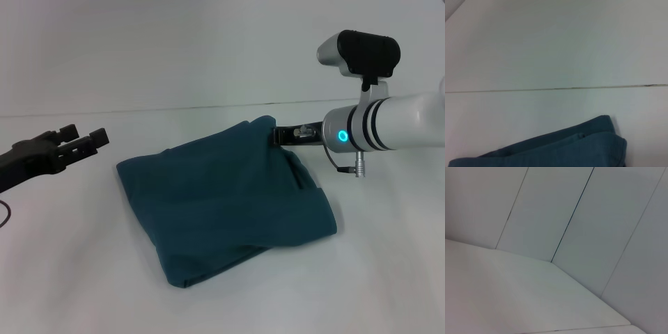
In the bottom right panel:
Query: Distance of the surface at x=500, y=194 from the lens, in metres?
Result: 0.950
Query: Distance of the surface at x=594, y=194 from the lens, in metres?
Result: 1.185
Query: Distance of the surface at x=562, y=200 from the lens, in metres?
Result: 1.174
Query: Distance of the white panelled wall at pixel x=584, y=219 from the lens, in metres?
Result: 1.204
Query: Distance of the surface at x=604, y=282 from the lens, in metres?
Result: 1.053
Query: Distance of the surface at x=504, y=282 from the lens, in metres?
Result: 0.722
